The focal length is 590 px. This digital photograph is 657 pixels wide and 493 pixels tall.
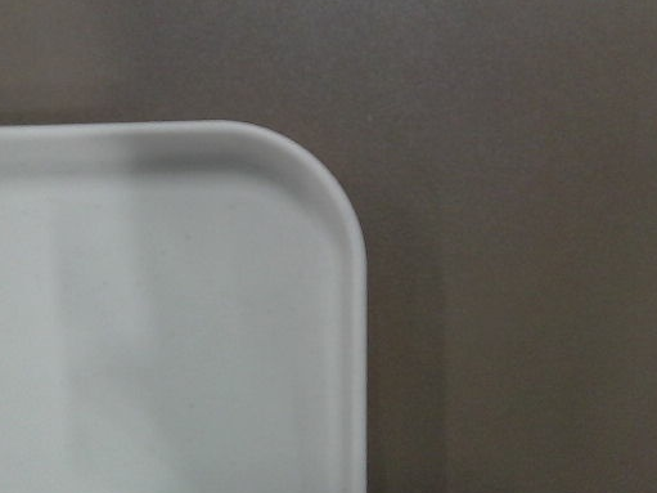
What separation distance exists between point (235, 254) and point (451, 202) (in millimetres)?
54

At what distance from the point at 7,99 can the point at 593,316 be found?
0.155m

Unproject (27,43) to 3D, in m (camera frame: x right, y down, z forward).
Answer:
(-0.077, -0.052, 0.147)

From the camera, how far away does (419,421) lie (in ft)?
0.486

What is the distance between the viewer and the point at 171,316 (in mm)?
146

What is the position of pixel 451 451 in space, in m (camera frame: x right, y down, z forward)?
(0.030, 0.050, 0.148)

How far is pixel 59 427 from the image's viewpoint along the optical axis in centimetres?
14.7

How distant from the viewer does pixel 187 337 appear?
146mm

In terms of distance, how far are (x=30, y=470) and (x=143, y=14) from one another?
11.8 cm

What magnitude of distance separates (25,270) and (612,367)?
14.6 centimetres

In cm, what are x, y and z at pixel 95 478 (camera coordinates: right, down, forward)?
(-5.8, 5.8, 14.7)

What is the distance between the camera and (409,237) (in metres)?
0.146

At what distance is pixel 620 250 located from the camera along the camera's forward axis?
0.475 ft

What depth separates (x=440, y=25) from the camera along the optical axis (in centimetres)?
14.4

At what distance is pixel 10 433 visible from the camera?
0.481 feet

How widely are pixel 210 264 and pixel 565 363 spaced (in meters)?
0.089

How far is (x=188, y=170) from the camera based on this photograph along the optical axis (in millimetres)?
144

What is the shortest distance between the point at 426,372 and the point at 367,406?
0.017 m
